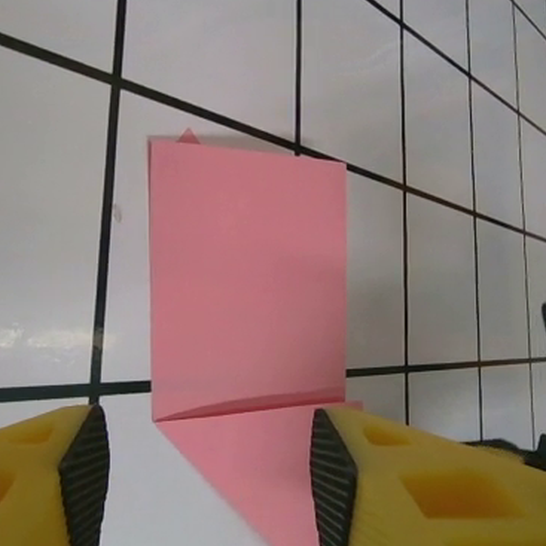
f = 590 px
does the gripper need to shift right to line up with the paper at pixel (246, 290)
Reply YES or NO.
YES.

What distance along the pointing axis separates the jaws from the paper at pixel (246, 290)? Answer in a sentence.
Counting only the direction the gripper points, the paper at pixel (246, 290) is ahead of the jaw tips by 12.7 cm.

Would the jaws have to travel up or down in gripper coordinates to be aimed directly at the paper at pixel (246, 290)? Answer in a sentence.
In the gripper frame, the vertical direction toward the paper at pixel (246, 290) is down.

